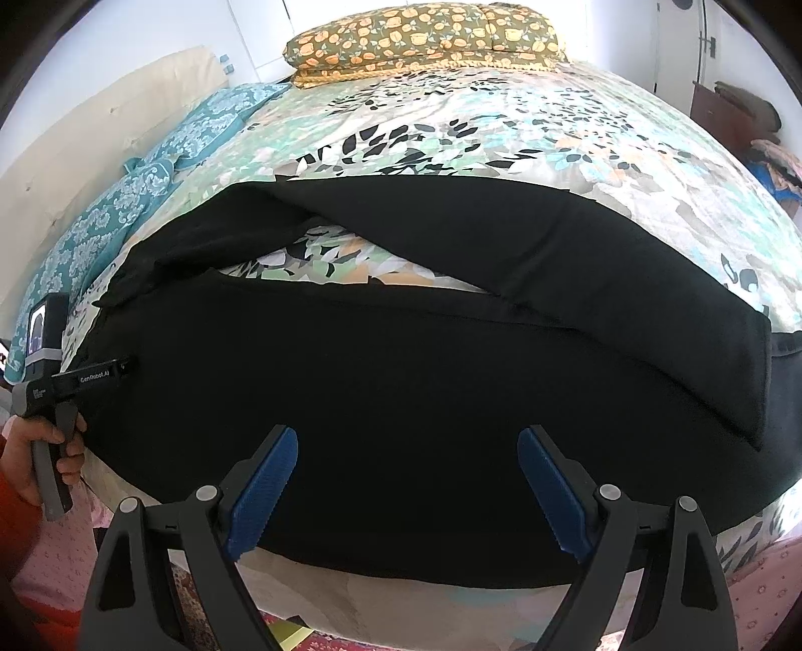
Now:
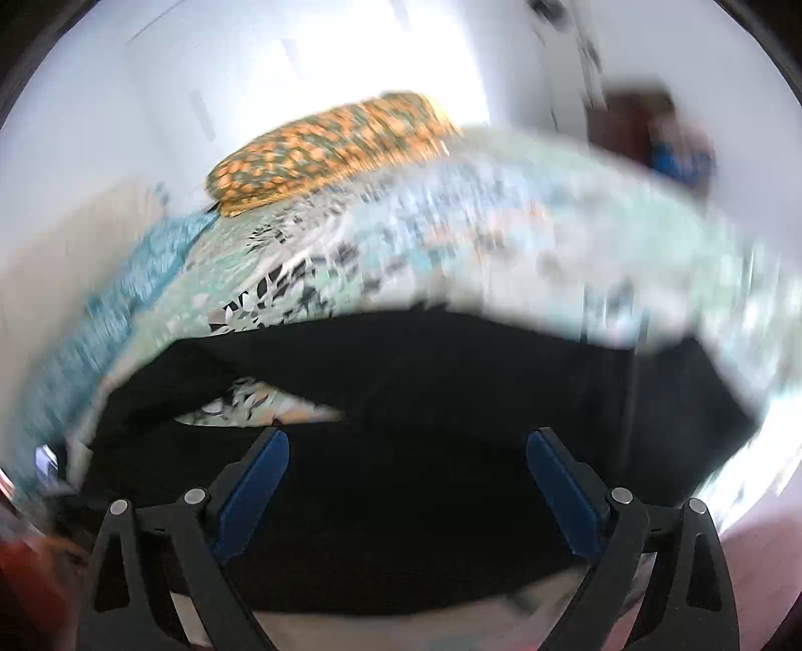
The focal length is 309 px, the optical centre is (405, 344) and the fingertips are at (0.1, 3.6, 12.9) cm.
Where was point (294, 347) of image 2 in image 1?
[415, 198]
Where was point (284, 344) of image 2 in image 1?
[399, 194]
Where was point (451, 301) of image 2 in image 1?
[597, 201]
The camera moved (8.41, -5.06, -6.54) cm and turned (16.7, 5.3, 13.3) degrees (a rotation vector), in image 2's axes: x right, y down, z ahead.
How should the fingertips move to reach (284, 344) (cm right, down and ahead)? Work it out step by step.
Match in image 1: (399, 194)
Lens distortion: small
Without the rotation = (399, 194) rotated by (-16.7, -5.3, -13.3) degrees = (350, 300)
Shift in x = 350 - 284 = 66 px
Pixels from centre = 350 - 405 = -55 px
Depth = (focal length * move right - pixels from centre * move ahead) / shift = (309 * 8.41 - (-55) * (-6.54)) / 66 = (2598.69 - 359.7) / 66 = 2238.99 / 66 = 33.9 cm
Right of the camera ~ -13.9 cm
Down from the camera ~ 0.0 cm
From the fingertips = (right, down, depth) - fingertips = (-13.9, 0.0, 33.9) - (0.1, 3.6, 12.9) = (-14.0, -3.6, 21.0) cm
Between the fingers? no
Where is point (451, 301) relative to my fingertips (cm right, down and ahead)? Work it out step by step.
Match in image 1: (597, 201)
Lens distortion: too large to triangulate
Estimated depth ~ 35.4 cm
Right of the camera = (x - centre x) * depth / focal length = (451 - 405) * 35.4 / 309 = 5.3 cm
Down from the camera = (y - centre y) * depth / focal length = (301 - 344) * 35.4 / 309 = -4.9 cm
From the fingertips = (right, down, depth) - fingertips = (5.3, -4.9, 35.4) - (0.1, 3.6, 12.9) = (5.2, -8.5, 22.5) cm
Between the fingers? no
